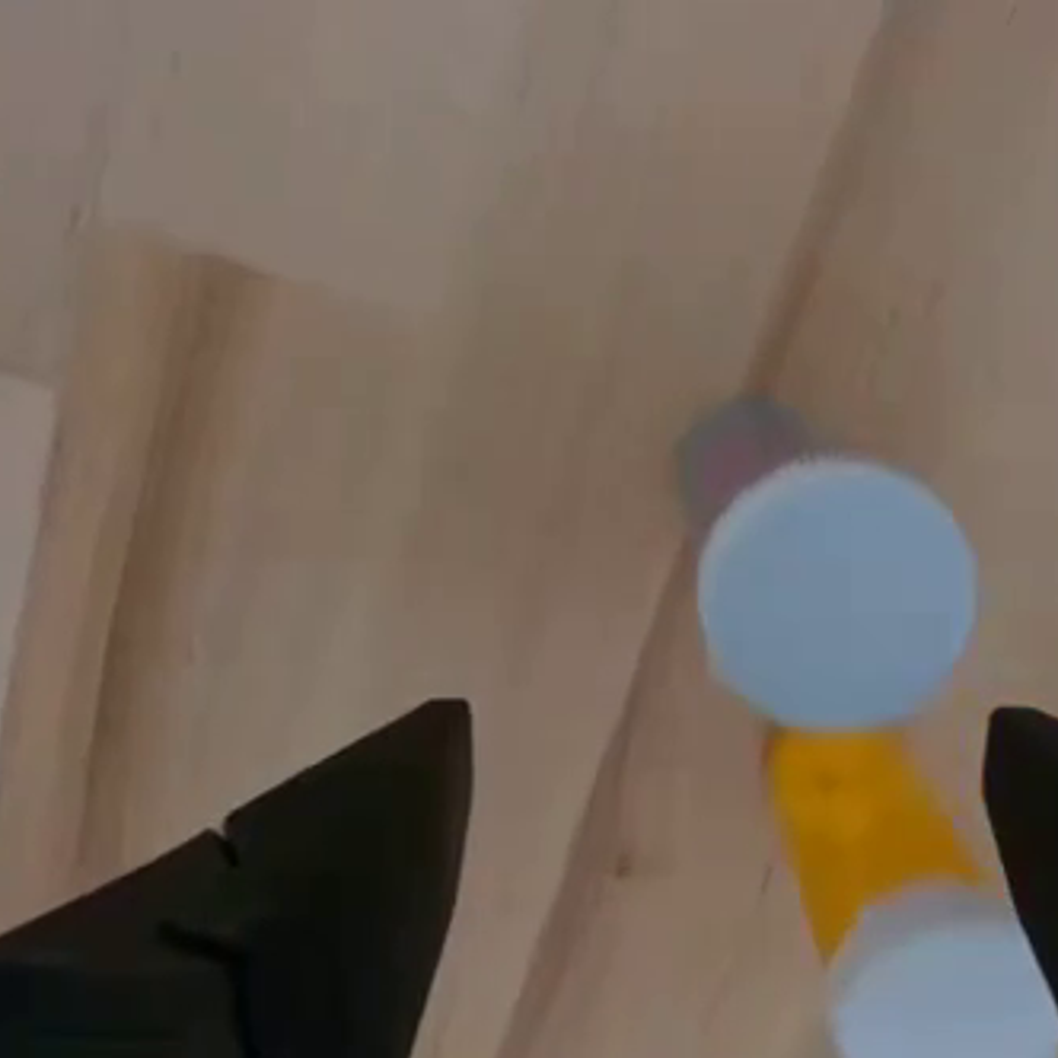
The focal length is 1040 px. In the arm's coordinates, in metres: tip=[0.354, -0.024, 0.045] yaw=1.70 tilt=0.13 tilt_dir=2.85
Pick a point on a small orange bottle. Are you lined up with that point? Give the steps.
Small orange bottle: pixel (855, 836)
Spot straight below the gripper: (702, 629)
Gap right in the image ≈ 0.017 m
Gap up in the image ≈ -0.018 m
Image right, in the arm's axes = (cos(yaw), sin(yaw)) = (cos(1.70), sin(1.70)) = (-0.129, 0.992)
Image up, in the arm's axes = (-sin(yaw), cos(yaw)) = (-0.992, -0.129)
Move = gap right * image right + gap up * image up = 0.017 * (-0.129, 0.992) + (-0.018) * (-0.992, -0.129) = (0.016, 0.019) m
Target = tip + move = (0.354, -0.024) + (0.016, 0.019) = (0.370, -0.005) m
Distance to move = sqrt(0.016^2 + 0.019^2) = 0.025 m
Lined up (within 0.02 m)? 0.025 >= 0.02, so no
